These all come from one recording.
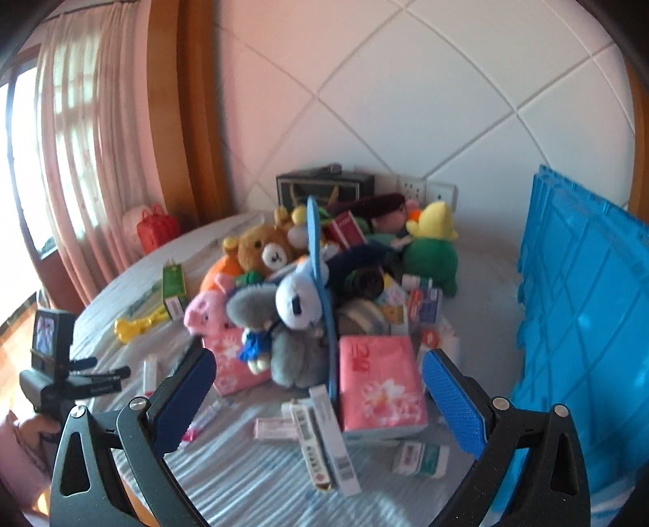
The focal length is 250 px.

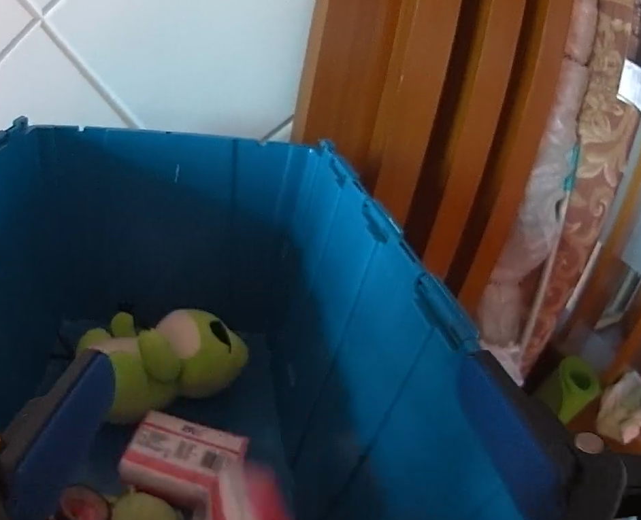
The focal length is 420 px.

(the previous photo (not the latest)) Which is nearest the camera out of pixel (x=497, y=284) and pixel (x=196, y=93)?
Pixel (x=497, y=284), it seems.
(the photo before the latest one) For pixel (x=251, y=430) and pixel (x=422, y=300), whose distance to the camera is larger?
Looks like pixel (x=422, y=300).
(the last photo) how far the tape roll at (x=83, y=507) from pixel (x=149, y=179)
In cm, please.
~38.6 centimetres
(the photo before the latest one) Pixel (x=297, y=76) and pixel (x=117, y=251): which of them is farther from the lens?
That's pixel (x=117, y=251).
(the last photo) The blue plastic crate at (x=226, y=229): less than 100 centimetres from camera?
yep
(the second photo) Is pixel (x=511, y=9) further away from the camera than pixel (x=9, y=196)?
yep
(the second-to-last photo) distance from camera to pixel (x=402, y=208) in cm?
It's roughly 55.0 centimetres from the lens.
